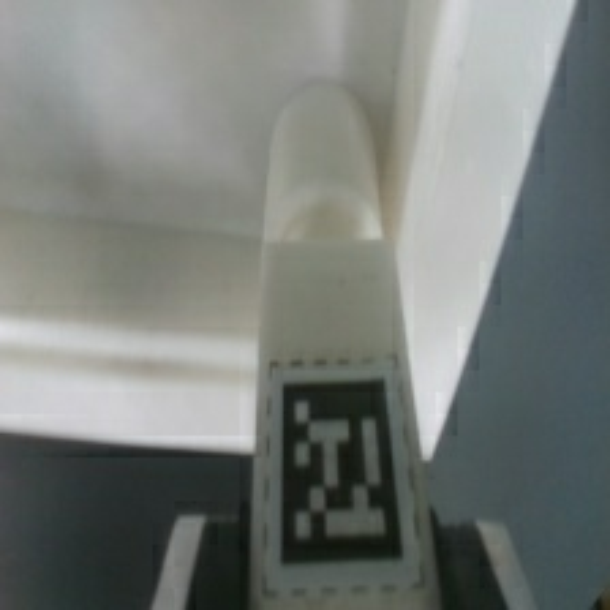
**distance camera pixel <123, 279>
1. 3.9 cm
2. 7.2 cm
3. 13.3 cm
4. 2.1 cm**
3

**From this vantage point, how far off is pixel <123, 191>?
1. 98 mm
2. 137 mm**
2

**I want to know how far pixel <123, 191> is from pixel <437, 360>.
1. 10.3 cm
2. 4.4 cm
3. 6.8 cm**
1

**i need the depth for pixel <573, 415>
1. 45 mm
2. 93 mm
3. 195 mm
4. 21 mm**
3

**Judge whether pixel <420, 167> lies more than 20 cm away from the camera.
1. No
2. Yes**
1

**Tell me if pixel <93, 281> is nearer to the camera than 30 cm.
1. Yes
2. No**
1

